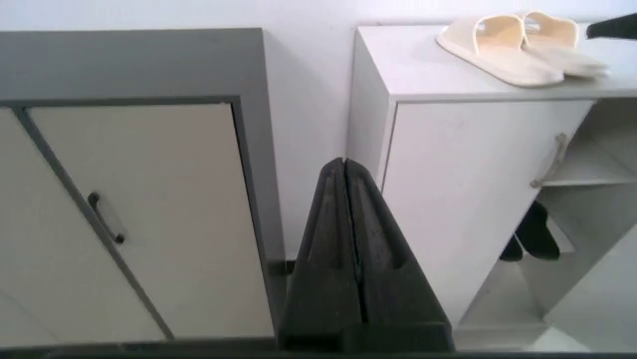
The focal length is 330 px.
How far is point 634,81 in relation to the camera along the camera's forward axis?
0.373 meters

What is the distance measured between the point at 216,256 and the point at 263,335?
0.977 feet

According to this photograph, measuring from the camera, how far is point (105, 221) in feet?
1.498

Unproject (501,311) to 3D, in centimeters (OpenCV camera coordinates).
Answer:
(43.6, 30.3, 76.2)

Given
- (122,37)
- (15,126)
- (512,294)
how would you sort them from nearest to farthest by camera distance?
(15,126), (122,37), (512,294)

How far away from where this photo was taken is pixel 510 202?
1.525ft

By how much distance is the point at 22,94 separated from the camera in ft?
1.161

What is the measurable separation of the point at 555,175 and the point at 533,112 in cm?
24.2

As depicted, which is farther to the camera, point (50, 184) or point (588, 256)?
point (588, 256)

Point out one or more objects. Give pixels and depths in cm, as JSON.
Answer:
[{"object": "slim handle", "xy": [555, 162], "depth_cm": 41.1}]

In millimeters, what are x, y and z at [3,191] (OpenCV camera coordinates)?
(-407, 10, 415)

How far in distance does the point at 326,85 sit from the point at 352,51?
76 mm

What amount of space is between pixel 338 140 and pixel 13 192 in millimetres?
530

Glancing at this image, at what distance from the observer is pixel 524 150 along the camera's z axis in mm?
404

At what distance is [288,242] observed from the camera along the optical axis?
0.911 metres

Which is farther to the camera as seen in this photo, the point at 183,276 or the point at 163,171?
the point at 183,276

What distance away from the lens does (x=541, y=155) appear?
1.350 ft

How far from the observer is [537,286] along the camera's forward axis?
76.4cm
